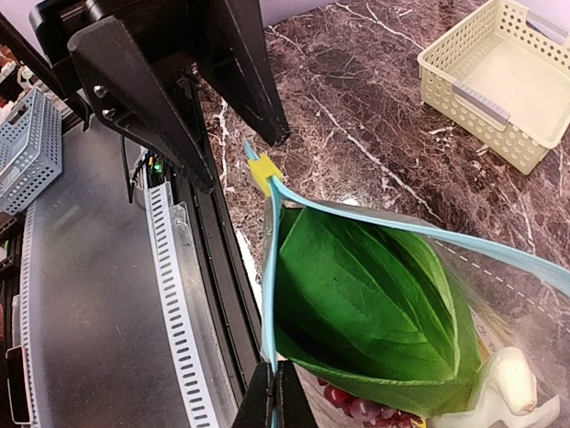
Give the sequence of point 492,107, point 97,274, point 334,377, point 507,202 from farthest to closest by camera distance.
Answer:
point 97,274 > point 507,202 > point 492,107 > point 334,377

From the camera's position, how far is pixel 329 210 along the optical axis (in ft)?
0.338

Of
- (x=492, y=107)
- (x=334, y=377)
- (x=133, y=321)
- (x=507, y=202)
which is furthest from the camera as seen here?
(x=133, y=321)

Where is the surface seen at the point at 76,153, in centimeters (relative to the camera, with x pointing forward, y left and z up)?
(59.4, 47.0, 13.7)

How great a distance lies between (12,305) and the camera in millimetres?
469

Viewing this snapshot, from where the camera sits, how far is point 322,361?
0.109 m

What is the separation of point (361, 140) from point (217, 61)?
0.314 metres

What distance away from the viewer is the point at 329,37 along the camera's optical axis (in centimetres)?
53.2

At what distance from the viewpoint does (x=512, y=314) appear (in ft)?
0.900

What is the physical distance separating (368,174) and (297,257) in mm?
315

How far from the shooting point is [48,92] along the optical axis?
0.650m

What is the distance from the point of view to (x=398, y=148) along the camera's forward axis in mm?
397

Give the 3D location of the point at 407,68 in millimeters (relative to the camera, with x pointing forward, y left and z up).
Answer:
(453, -202, 238)

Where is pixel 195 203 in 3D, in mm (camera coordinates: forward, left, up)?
(449, 132, 16)

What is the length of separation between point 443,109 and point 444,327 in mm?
375

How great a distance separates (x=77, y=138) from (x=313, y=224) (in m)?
0.743

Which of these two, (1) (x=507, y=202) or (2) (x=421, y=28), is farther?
(2) (x=421, y=28)

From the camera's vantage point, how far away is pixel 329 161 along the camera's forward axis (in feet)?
1.366

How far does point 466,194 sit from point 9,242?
0.913 m

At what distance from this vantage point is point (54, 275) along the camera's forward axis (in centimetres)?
46.5

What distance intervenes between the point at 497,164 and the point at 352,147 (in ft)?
0.667

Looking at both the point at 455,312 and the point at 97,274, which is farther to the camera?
the point at 97,274

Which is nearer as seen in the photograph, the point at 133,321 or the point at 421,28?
the point at 133,321
